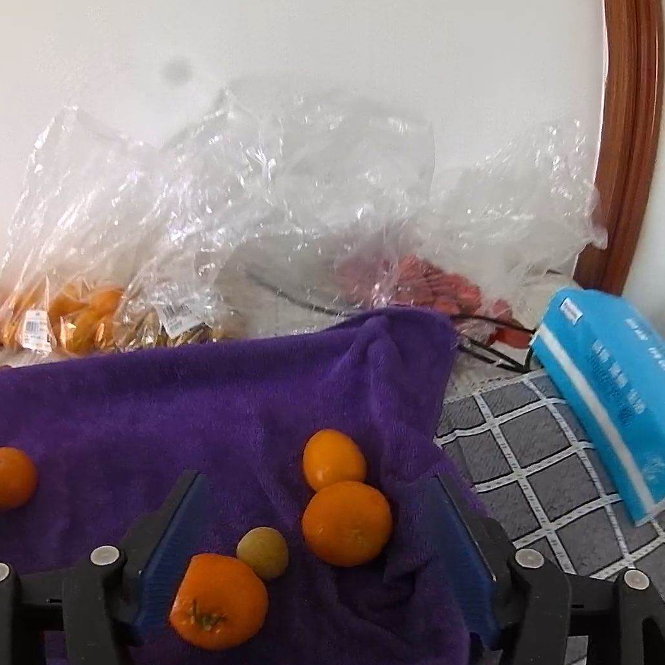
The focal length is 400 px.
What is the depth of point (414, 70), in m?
0.28
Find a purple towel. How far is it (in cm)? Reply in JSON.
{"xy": [372, 639], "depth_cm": 14.1}
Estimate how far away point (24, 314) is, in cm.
30.5
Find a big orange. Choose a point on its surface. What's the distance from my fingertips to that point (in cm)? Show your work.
Where the fingertips would meet: at (320, 485), depth ≈ 12.9 cm
Big orange: at (347, 523), depth ≈ 16.0 cm
Forward = object depth − fingertip depth = 16.0 − 12.9 = 3.1 cm
Right of the fingertips ≈ 1.2 cm
Down from the fingertips ≈ 2.6 cm
Distance = √(forward² + right² + down²) = √(3.1² + 1.2² + 2.6²) = 4.2 cm
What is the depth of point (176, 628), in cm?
12.8
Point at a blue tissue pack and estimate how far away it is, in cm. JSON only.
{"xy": [650, 419], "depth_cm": 15.5}
